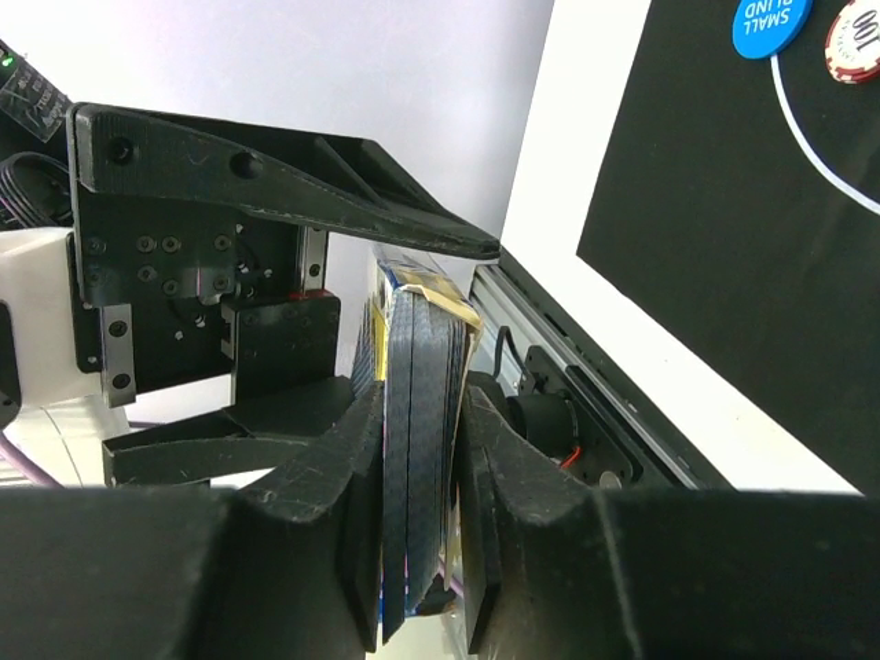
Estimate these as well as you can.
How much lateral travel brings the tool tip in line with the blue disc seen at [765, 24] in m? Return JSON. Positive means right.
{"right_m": 0.202}
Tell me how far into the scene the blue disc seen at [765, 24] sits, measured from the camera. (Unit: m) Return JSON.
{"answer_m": 0.324}
